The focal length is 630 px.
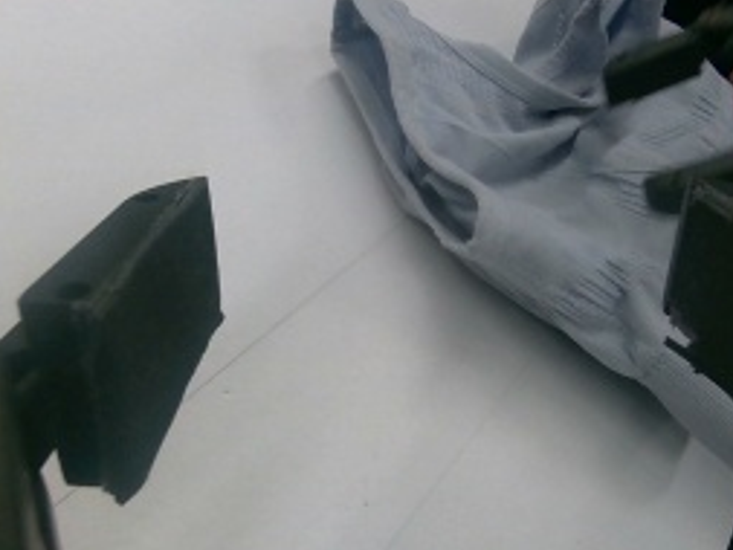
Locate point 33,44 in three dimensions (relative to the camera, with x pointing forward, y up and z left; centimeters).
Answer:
(34.1, 12.2, 17.6)

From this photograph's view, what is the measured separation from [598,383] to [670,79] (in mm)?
140

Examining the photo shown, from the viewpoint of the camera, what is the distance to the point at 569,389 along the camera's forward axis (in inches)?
11.18

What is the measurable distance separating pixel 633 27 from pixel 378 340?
0.23m

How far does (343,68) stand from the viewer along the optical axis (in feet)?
1.17

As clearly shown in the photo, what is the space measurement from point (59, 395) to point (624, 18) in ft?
1.18

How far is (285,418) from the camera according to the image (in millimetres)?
246

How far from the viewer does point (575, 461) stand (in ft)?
0.86

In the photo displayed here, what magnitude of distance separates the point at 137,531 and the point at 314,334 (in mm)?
100

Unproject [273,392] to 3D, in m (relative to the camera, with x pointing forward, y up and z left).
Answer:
(0.251, -0.046, 0.036)

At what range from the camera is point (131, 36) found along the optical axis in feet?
1.19

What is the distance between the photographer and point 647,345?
25.8 centimetres

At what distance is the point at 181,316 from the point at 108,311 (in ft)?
0.07

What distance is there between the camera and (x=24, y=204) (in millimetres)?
279

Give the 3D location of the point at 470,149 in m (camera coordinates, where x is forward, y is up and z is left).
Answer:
(0.328, 0.066, -0.055)

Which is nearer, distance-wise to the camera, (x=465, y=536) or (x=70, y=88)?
(x=465, y=536)

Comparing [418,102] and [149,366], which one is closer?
[149,366]

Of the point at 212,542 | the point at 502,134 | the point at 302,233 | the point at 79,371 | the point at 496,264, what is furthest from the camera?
the point at 502,134

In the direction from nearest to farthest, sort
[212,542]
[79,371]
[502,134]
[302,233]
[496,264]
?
[79,371] < [212,542] < [496,264] < [302,233] < [502,134]

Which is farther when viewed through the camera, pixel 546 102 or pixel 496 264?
pixel 546 102

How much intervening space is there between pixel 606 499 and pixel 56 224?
26.0 cm

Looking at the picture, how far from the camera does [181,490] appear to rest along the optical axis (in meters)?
0.22

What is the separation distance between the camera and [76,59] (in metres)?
0.34
